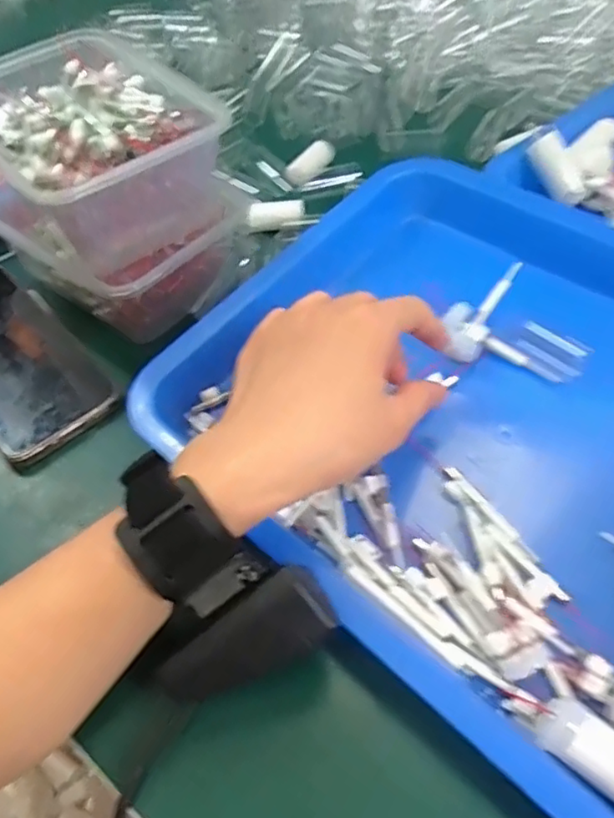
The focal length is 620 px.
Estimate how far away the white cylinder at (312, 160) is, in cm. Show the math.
Edge pixels: (289, 183), (332, 145)
Physical size ≈ 4.8 cm
Size in pixels = √((332 − 289)² + (183 − 145)²) = 57 px
Distance = focal length × physical size ÷ size in pixels = 620 × 4.8 ÷ 57 = 52.2 cm
